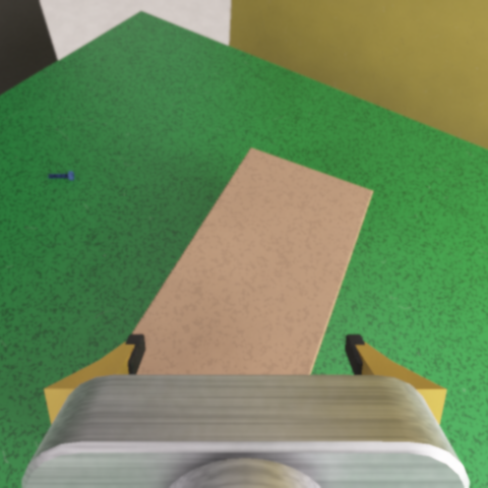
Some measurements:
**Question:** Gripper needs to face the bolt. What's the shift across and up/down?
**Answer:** The offset is 14.5 cm to the left and 4.0 cm up.

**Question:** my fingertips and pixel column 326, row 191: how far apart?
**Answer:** Around 13.7 cm to pixel column 326, row 191.

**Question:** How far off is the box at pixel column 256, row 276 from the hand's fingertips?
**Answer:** 6.1 cm.

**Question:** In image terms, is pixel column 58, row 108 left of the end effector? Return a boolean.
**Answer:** true

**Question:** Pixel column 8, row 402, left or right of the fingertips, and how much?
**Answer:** 13.4 cm to the left, more or less.

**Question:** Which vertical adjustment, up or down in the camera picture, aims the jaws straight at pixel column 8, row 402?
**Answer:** Down.

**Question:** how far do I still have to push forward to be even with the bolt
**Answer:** Around 17.1 cm forward.

